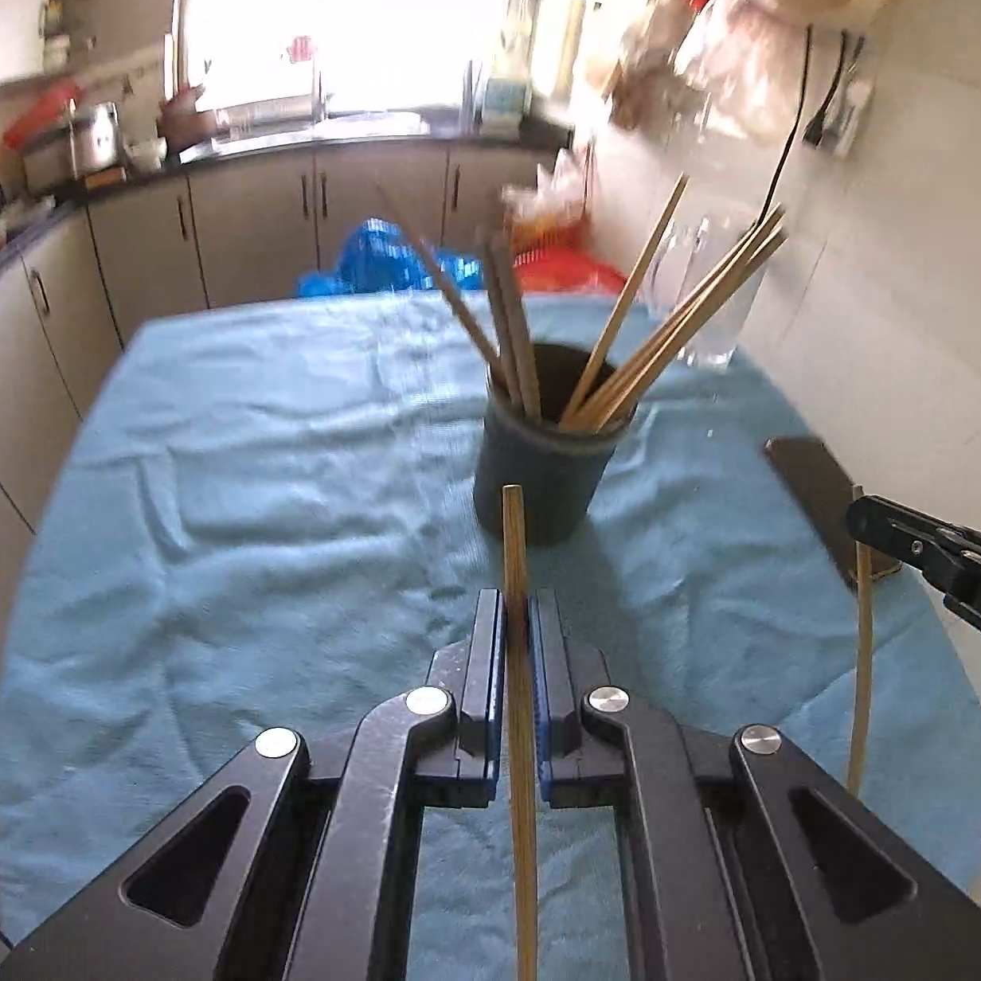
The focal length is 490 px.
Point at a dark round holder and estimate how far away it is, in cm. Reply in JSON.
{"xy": [559, 468], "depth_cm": 25.2}
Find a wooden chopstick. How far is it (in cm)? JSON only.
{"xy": [519, 770], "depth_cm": 11.2}
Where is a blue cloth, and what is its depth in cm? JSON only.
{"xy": [258, 544], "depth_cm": 27.0}
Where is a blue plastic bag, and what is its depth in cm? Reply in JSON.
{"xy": [377, 259], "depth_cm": 78.3}
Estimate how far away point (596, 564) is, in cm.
30.0
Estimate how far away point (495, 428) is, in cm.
25.4
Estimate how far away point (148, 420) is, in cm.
32.3
